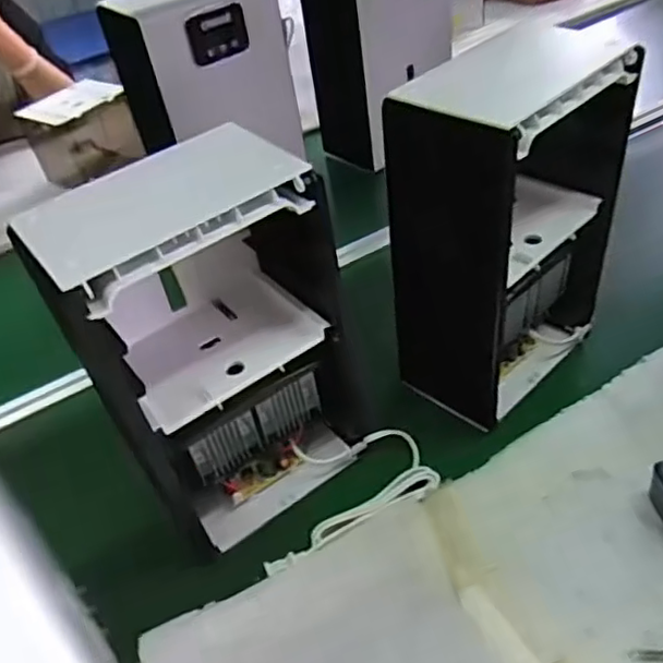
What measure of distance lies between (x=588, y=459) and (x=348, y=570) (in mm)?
276

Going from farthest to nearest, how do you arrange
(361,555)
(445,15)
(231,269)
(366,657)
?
(445,15), (231,269), (361,555), (366,657)

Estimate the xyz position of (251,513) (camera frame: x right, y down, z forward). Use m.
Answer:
(-0.085, 0.193, 0.700)

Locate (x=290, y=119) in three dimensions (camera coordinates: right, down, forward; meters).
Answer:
(-0.064, -0.332, 1.093)

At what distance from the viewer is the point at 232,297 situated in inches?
26.68

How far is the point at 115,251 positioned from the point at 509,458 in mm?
438

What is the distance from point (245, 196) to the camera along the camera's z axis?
49.8 centimetres

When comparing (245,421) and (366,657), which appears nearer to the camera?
(366,657)

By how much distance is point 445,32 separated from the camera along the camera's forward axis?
47.47 inches

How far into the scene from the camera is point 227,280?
682mm

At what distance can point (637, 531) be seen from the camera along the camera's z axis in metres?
0.618

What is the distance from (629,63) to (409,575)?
500 millimetres

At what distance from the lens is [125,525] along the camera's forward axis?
0.700m

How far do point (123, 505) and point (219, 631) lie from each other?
7.86 inches

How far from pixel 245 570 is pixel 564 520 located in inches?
12.26

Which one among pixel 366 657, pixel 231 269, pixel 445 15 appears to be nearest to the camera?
pixel 366 657

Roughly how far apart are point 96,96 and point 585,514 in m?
1.156

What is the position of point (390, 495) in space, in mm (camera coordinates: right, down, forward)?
(61, 169, 676)

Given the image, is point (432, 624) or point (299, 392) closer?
point (432, 624)

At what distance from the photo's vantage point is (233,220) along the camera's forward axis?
49.5cm

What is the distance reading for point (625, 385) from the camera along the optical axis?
2.426 ft

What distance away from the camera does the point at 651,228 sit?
1430 mm
